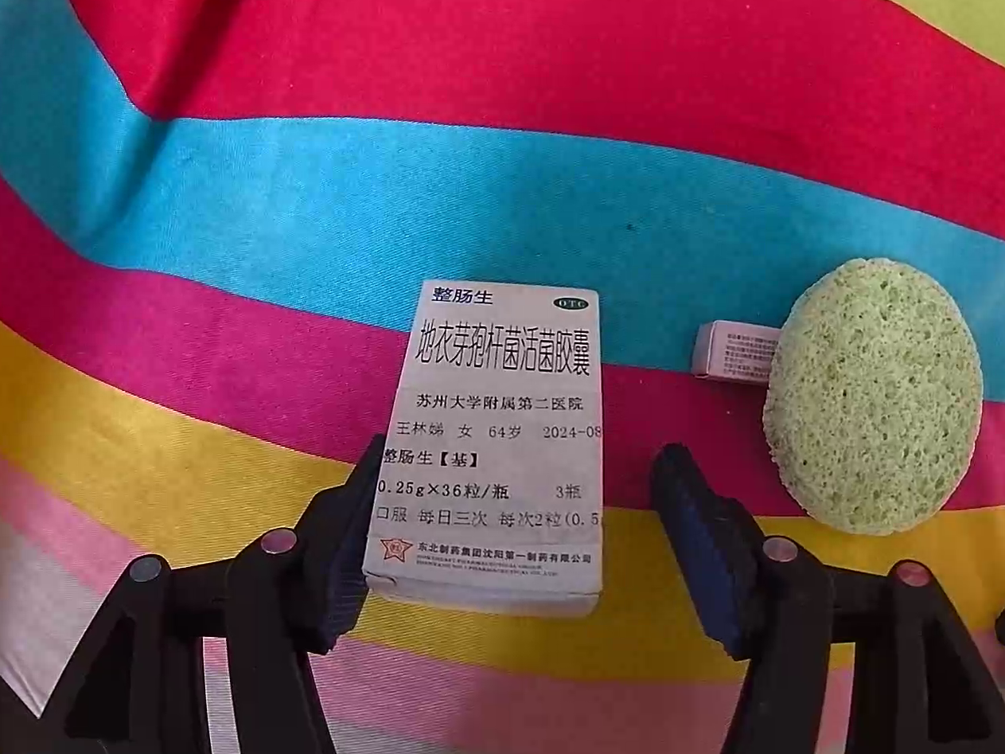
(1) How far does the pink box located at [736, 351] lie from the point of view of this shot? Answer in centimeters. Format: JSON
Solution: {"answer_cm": 12.2}
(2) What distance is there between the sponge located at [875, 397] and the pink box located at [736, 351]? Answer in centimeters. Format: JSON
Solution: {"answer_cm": 4.1}
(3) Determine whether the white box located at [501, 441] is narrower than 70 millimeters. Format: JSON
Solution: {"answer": true}
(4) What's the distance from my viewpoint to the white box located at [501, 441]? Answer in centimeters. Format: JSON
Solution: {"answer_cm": 9.1}
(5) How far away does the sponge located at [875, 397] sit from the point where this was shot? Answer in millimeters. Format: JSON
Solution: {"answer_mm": 103}
